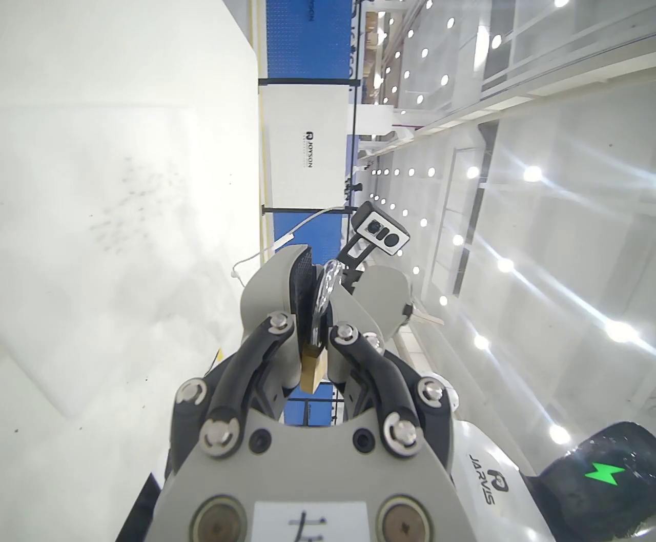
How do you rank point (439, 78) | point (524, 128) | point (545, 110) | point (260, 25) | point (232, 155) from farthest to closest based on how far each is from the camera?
point (439, 78)
point (524, 128)
point (545, 110)
point (260, 25)
point (232, 155)

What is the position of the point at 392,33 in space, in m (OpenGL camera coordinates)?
(2.916, 9.371, -9.034)

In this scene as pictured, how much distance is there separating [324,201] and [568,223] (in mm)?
6572

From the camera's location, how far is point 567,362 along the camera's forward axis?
547.4 cm

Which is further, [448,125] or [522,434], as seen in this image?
[448,125]

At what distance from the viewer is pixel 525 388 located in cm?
640.3

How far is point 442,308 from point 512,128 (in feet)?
20.512

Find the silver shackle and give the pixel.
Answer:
[325, 288]

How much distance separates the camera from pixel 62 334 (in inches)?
6.44

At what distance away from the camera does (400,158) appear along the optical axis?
10.734 meters

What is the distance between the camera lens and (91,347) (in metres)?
0.189

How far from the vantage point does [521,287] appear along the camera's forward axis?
21.987 ft

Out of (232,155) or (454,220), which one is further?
(454,220)

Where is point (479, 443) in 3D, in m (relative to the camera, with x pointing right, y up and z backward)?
(0.285, -0.304, -0.411)

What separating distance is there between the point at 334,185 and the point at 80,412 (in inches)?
122.31

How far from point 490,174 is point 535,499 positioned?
9.598m

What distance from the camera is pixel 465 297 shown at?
8.455 m

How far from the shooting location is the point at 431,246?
9.665m
